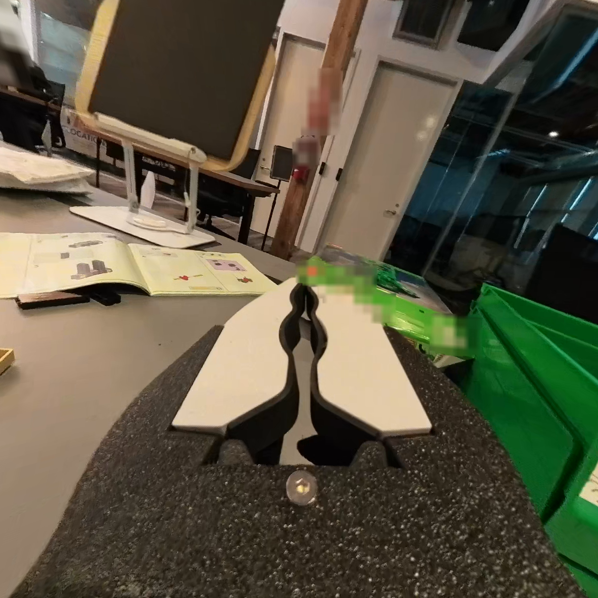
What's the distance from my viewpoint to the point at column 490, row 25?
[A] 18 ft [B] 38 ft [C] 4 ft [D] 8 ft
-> D
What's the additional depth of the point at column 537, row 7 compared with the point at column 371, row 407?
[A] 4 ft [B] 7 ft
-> B
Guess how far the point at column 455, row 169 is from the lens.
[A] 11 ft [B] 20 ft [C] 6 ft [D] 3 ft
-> A
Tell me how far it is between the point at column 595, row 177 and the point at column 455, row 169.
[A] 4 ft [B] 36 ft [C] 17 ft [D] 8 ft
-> D
